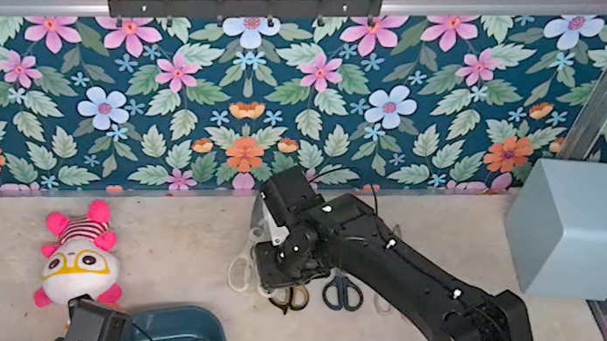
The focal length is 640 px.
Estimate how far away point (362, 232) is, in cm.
72.2
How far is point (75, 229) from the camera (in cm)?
109.5
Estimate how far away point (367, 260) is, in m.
0.701
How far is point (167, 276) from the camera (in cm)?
110.8
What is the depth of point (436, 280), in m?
0.645
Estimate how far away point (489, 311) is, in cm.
61.9
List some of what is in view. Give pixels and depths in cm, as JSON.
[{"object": "grey cube box", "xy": [575, 229], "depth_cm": 96.7}]
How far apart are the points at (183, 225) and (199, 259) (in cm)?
9.2
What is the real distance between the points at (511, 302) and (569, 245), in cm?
44.5
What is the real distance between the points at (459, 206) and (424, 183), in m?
0.079
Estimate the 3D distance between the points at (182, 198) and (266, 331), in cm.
34.3
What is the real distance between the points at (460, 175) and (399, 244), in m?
0.627
